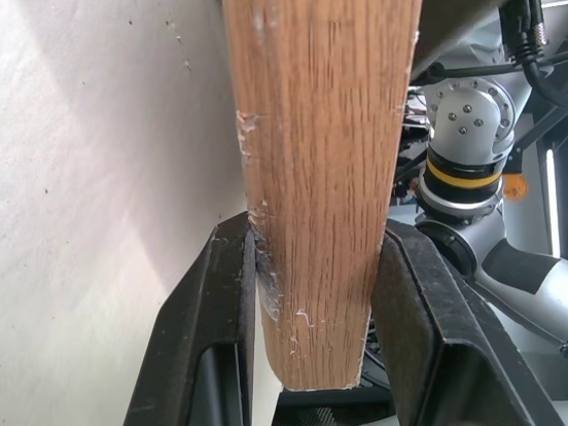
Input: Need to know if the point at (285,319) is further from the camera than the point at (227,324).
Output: yes
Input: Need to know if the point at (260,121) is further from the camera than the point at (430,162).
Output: no
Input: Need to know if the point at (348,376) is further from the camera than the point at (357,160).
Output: yes
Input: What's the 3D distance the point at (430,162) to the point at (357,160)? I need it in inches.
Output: approx 9.8 inches
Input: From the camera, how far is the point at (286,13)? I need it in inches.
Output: It's roughly 2.3 inches from the lens.
